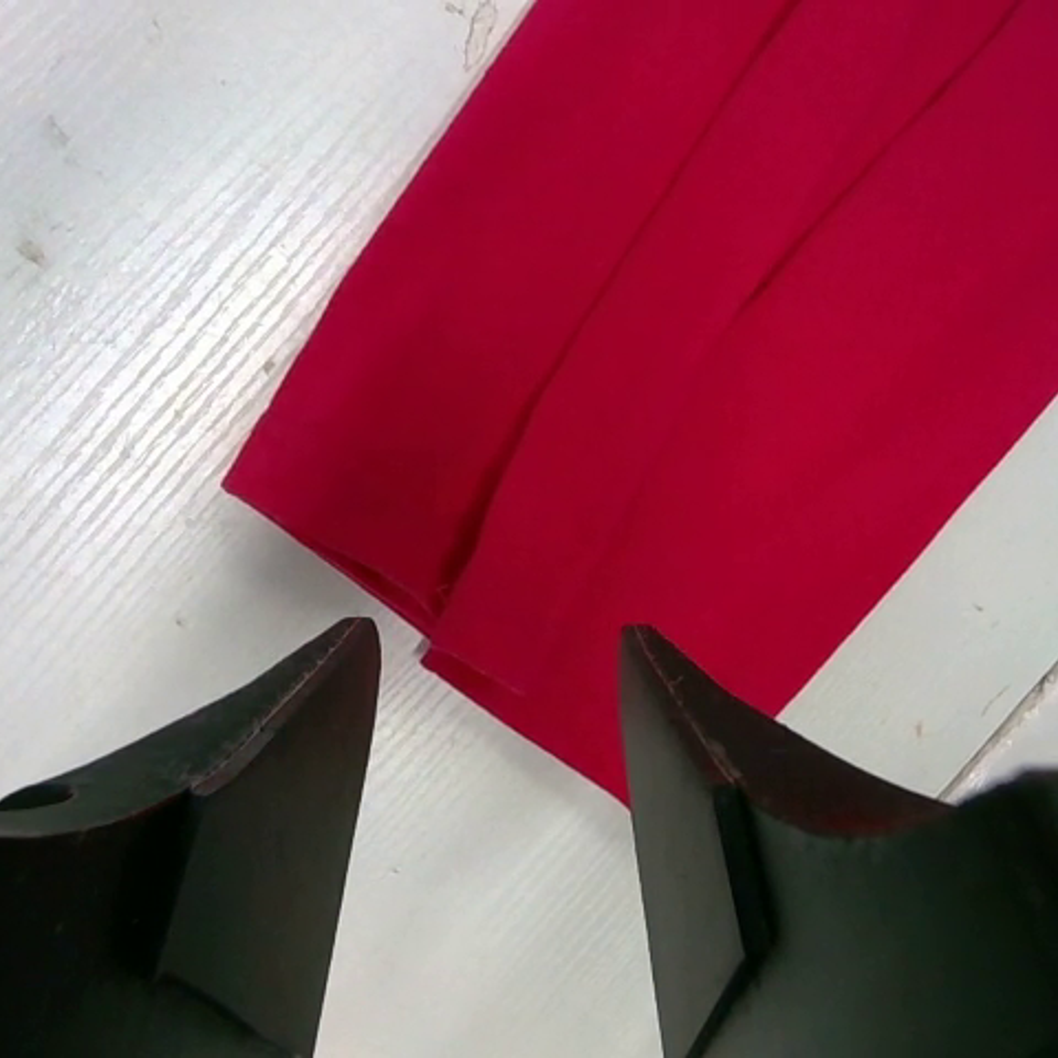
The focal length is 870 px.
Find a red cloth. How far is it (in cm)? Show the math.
Position in the image: (737, 276)
Endpoints: (502, 53), (990, 466)
Size in the image = √((990 − 502)² + (466 − 53)²) = 639 px
True size ≈ 19.6 cm
Distance from the camera = focal length × true size / size in the image = 870 × 19.6 / 639 = 26.7 cm
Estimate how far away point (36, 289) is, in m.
0.22
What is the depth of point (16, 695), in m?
0.23
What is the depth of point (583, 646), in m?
0.26
